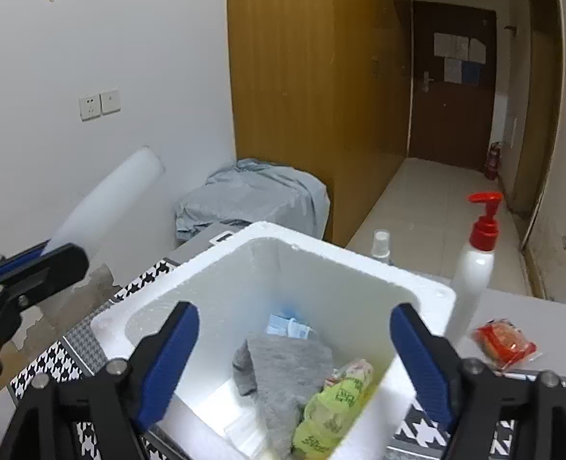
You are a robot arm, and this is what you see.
Depth check: which is nearer the camera, point 268,330 or point 368,230?
A: point 268,330 B: point 368,230

A

Find the real distance, not the image one, between point 187,33 and point 58,102.
A: 0.679 m B: 0.980 m

A

Depth reading at point 41,216?
A: 0.493 m B: 0.784 m C: 1.983 m D: 1.247 m

B

For this image, determine the depth of point 278,105.
A: 2.348 m B: 1.374 m

B

Camera distance of point 187,33?
A: 1.093 m B: 2.367 m

A

Next, the distance between point 41,216 and point 278,105.
A: 3.761 m B: 2.090 m C: 1.162 m

C

Let me know the depth of point 58,102.
A: 0.154 m B: 0.334 m C: 0.727 m

C

